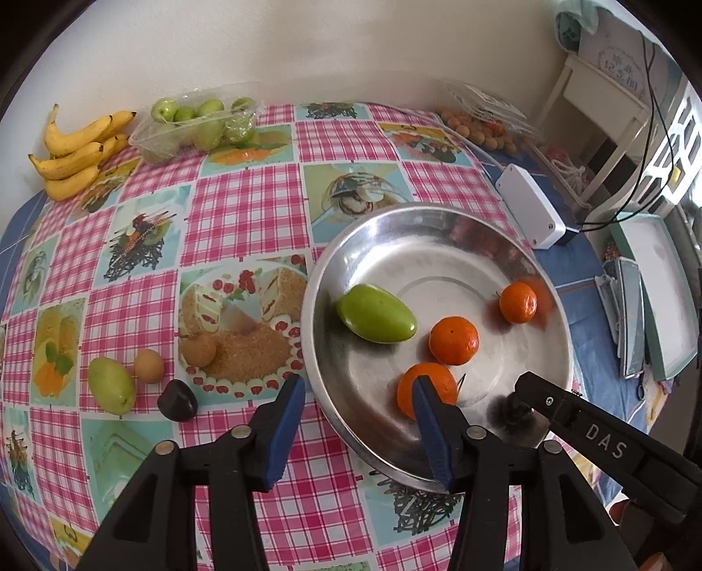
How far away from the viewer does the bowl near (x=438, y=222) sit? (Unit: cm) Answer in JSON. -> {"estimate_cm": 22.9}
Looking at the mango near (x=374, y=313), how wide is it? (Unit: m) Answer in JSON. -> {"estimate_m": 0.036}
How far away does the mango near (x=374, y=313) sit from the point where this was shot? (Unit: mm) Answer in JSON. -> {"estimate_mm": 175}
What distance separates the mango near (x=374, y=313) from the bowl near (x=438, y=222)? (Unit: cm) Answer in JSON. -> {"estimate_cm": 11.7}
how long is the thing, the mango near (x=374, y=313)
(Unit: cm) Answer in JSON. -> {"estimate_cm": 5.5}
